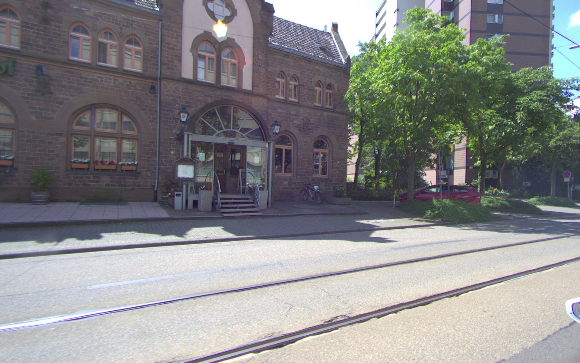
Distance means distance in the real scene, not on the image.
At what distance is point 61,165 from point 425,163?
30.3m

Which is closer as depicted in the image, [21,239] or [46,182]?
[21,239]

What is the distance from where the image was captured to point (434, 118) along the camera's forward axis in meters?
15.9

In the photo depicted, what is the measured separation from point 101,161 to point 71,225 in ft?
15.6

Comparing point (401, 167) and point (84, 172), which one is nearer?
point (84, 172)

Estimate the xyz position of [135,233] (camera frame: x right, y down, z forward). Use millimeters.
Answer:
(-4085, 1256, 7732)

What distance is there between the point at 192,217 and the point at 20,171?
6.78 m

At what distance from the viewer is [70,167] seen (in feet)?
38.4

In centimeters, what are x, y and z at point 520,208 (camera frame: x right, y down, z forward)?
(1483, 153, 1937)

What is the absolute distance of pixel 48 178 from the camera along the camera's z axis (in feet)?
36.1

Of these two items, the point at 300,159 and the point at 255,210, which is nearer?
the point at 255,210

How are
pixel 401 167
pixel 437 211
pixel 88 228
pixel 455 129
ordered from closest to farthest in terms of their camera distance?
1. pixel 88 228
2. pixel 437 211
3. pixel 455 129
4. pixel 401 167

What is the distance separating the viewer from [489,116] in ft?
61.2

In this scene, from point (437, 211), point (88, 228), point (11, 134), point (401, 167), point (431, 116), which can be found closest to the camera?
point (88, 228)

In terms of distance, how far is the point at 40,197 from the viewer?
10633mm

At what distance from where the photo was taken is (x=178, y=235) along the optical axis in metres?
7.67

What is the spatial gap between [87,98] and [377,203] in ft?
53.7

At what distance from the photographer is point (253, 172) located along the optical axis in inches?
597

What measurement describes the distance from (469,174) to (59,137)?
1903 inches

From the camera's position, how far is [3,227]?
7.64 meters

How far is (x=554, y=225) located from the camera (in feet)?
39.3

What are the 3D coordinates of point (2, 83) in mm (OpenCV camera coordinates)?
(-10329, -3428, 10590)

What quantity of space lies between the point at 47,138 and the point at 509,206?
2485 centimetres
